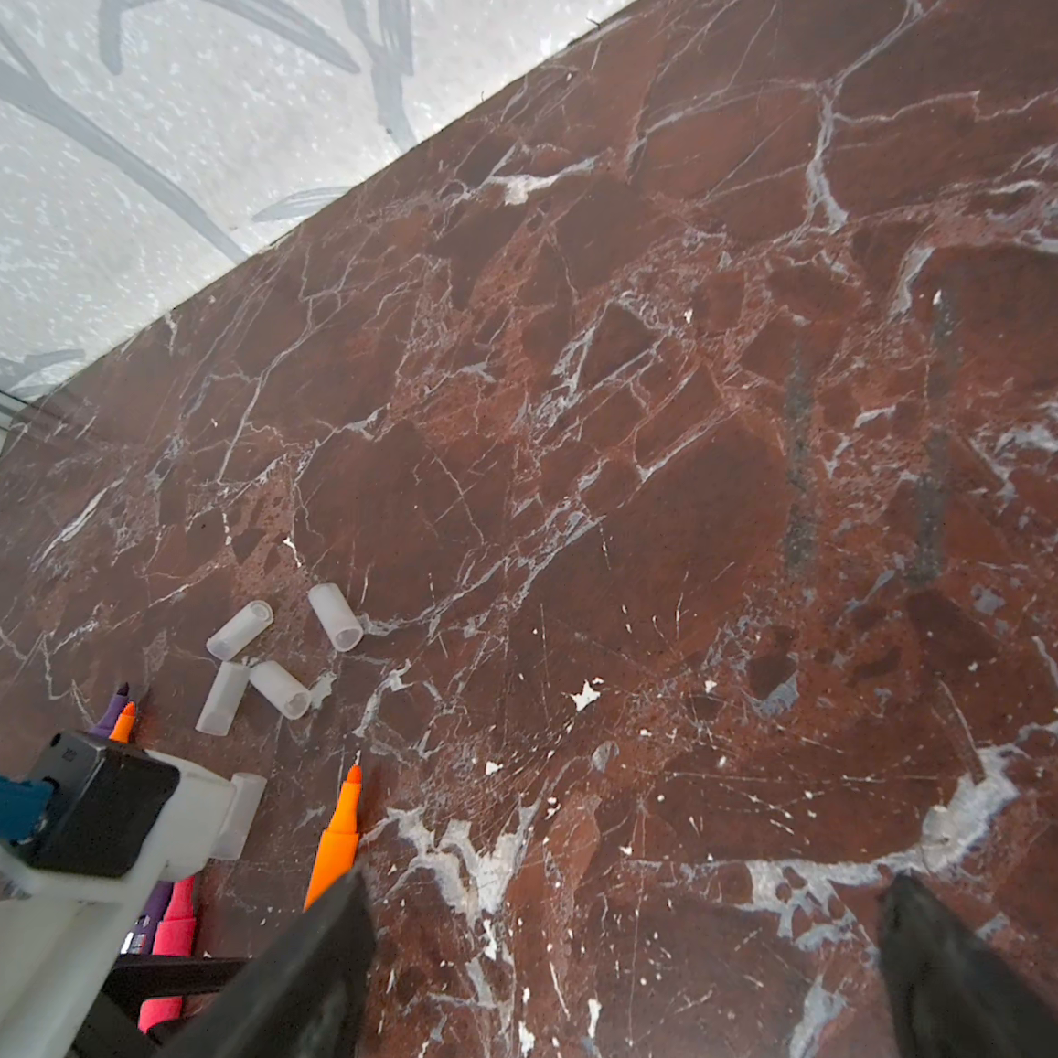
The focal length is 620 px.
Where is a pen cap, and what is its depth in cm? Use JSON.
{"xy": [240, 630], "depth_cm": 34.9}
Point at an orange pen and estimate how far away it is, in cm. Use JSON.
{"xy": [337, 848], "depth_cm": 26.8}
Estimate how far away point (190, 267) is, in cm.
57.8
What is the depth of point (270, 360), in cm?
45.1
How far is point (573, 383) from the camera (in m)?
0.30
